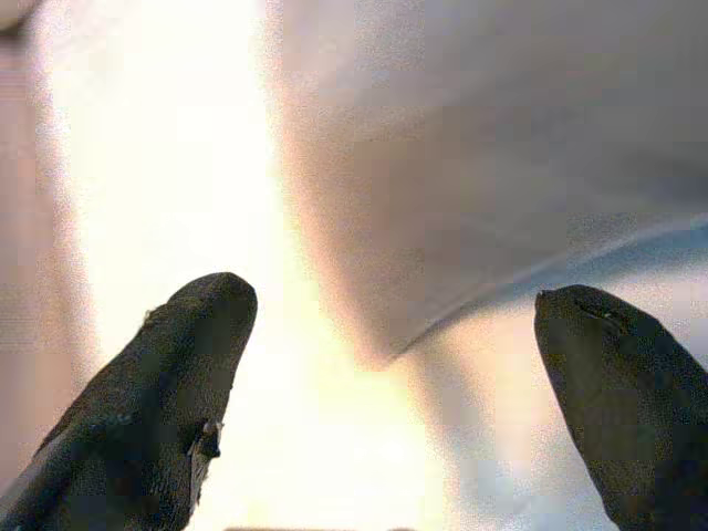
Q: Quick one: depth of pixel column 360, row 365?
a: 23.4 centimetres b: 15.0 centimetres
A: a
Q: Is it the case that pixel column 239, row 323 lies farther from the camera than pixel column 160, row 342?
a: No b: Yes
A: b
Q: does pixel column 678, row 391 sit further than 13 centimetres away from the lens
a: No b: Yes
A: a
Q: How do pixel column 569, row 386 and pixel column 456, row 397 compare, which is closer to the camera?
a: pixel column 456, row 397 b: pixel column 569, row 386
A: b
